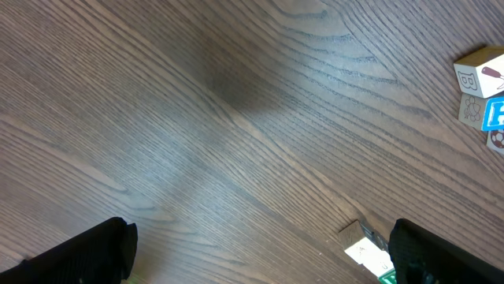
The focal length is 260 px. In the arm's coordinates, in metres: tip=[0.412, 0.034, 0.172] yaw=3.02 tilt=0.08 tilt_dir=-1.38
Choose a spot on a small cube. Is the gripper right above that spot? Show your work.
Small cube: at (480, 67)
Spot straight below the gripper: (256, 110)
Offset right in the picture ≈ 0.182 m
Offset up in the picture ≈ 0.048 m
Picture right, in the arm's axes = (cos(yaw), sin(yaw)) = (cos(3.02), sin(3.02)) = (-0.993, 0.121)
Picture up, in the arm's axes = (-sin(yaw), cos(yaw)) = (-0.121, -0.993)
Move = offset right · picture right + offset up · picture up = 0.182 · (-0.993, 0.121) + 0.048 · (-0.121, -0.993) = (-0.187, -0.026) m
Target = tip + move = (0.412, 0.034) + (-0.187, -0.026) = (0.225, 0.008) m
Length of the move = √((-0.187)² + (-0.026)²) = 0.189 m
Lined up (within 0.02 m)? 0.189 ≥ 0.02, so no
